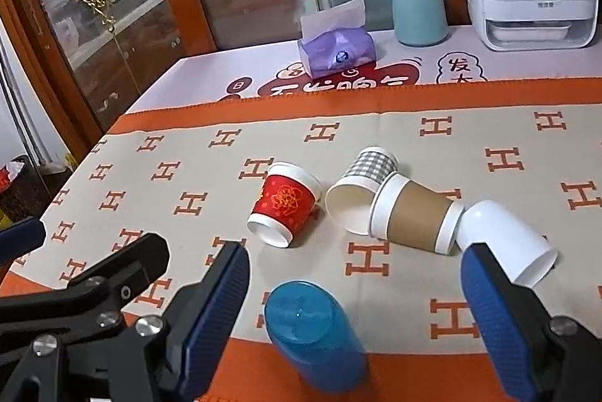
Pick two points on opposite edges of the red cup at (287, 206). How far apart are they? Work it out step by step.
Actual size ≈ 5.7 cm
Opposite edges: (261, 194), (308, 217)
Apparent size = √((308 − 261)² + (217 − 194)²) = 52 px
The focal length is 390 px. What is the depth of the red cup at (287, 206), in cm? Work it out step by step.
Distance from the camera = focal length × actual size / apparent size = 390 × 5.7 / 52 = 42.8 cm
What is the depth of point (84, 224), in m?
0.498
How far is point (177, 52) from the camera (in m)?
1.109
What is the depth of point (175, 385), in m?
0.063
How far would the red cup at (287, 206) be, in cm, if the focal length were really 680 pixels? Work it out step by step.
Distance from the camera = focal length × actual size / apparent size = 680 × 5.7 / 52 = 74.5 cm
